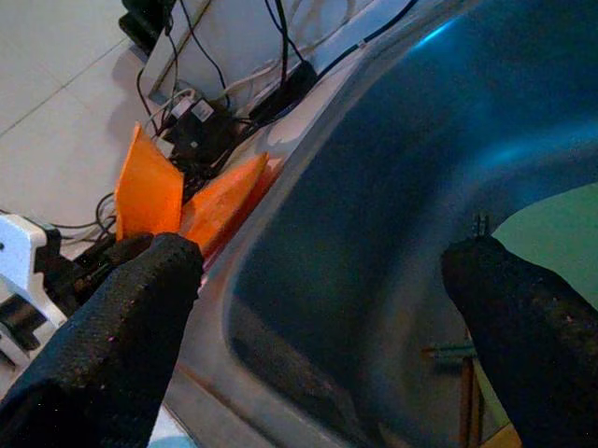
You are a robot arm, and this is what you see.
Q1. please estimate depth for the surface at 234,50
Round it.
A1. 65 cm

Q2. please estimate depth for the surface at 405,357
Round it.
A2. 33 cm

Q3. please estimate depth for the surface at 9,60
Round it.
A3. 77 cm

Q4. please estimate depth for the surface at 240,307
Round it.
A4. 27 cm

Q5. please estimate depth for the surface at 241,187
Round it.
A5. 39 cm

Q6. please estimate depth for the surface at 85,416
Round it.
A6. 5 cm

